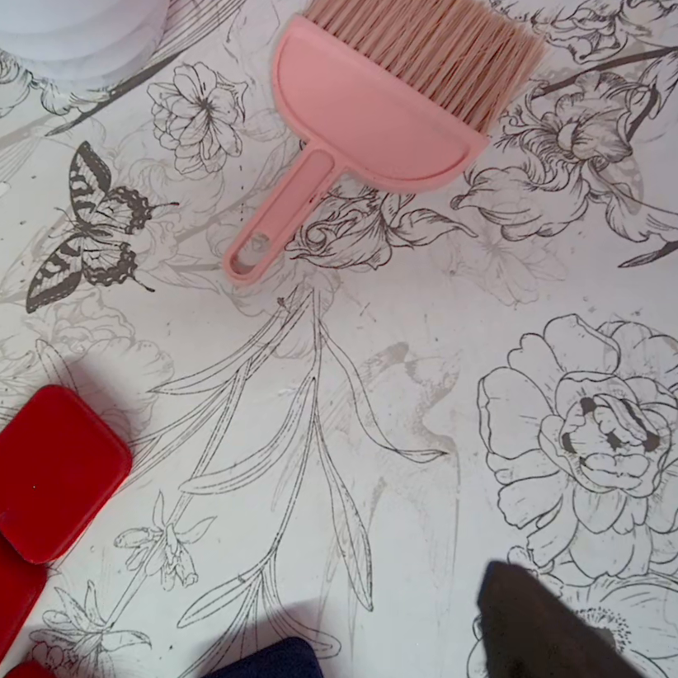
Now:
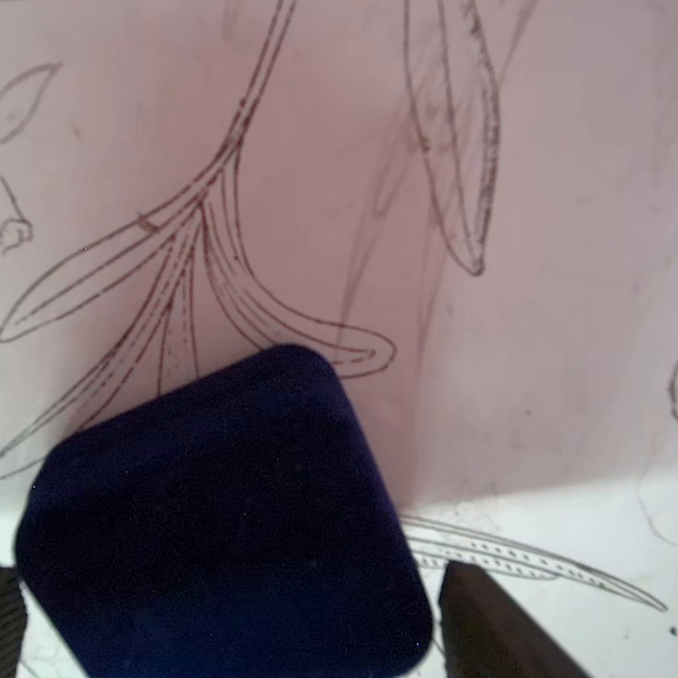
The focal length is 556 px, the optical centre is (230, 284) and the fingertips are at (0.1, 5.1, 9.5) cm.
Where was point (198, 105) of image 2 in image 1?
[262, 534]
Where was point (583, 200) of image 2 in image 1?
[408, 581]
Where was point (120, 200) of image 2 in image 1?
[232, 568]
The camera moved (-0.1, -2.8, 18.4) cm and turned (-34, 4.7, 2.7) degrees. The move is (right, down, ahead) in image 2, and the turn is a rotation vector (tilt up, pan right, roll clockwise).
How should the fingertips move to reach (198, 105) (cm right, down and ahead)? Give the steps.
Same point in image 1: (262, 534)
Lens distortion: small, but non-square pixels can throw off triangulation
Estimated depth ≈ 8.9 cm
Right of the camera ≈ -0.5 cm
Down from the camera ≈ -2.7 cm
From the fingertips = (right, down, depth) - fingertips = (-0.5, -2.7, 8.9) - (0.1, 5.1, 9.5) = (-0.6, -7.8, -0.6) cm
If I closed now, would that point be between the fingertips? no
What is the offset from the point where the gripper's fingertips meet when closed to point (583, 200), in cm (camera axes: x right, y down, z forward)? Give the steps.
Same point in image 1: (408, 581)
Lens distortion: small
Corrected for the turn = (408, 581) rotated by (34, -4.7, -2.7) degrees = (346, 218)
Shift in x = 346 - 583 = -237 px
Pixels from centre = 346 - 230 = 116 px
Depth = (focal length * move right - pixels from centre * move ahead) / shift = (556 * (-0.1) - 116 * 18.4) / (-237) = (-55.6 - 2134.4) / (-237) = -2190 / (-237) = 9.2 cm
Right of the camera = (x - centre x) * depth / focal length = (583 - 230) * 9.2 / 556 = 5.8 cm
Down from the camera = (y - centre y) * depth / focal length = (200 - 284) * 9.2 / 556 = -1.4 cm
From the fingertips = (right, down, depth) - fingertips = (5.8, -1.4, 9.2) - (0.1, 5.1, 9.5) = (5.7, -6.5, -0.3) cm
If I closed now, would that point be between the fingertips? no
